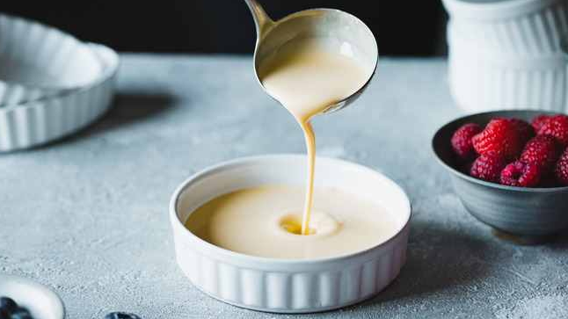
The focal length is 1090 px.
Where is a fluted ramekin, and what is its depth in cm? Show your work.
Location: (288, 272)
Opposite edges: (174, 235), (406, 244)
Span in pixels = sqrt((406 - 174)**2 + (244 - 235)**2) = 232 px
True span ~ 11.3 cm
Distance from the camera = focal length * true span / span in pixels = 1090 * 11.3 / 232 = 53.1 cm
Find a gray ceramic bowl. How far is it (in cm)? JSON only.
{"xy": [528, 202], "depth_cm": 55.6}
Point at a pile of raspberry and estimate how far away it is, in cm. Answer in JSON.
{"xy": [528, 151], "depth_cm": 56.7}
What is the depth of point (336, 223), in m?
0.571
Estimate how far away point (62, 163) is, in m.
0.689
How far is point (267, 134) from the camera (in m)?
0.735
